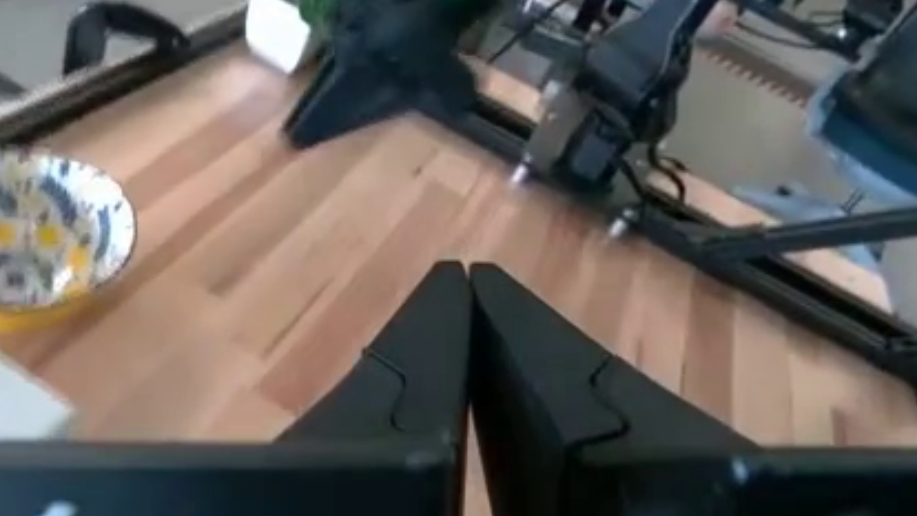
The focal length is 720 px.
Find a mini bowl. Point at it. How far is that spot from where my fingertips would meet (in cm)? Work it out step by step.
Where the fingertips would meet: at (476, 301), depth ≈ 11.0 cm
Mini bowl: at (9, 235), depth ≈ 42.5 cm
Ahead = object depth − fingertip depth = 42.5 − 11.0 = 31.5 cm
Right of the fingertips ≈ -24.9 cm
Down from the fingertips ≈ 1.6 cm
Distance = √(ahead² + right² + down²) = √(31.5² + (-24.9)² + 1.6²) = 40.2 cm
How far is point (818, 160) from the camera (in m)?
2.640
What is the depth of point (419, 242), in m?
0.578
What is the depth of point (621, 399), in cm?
6.6
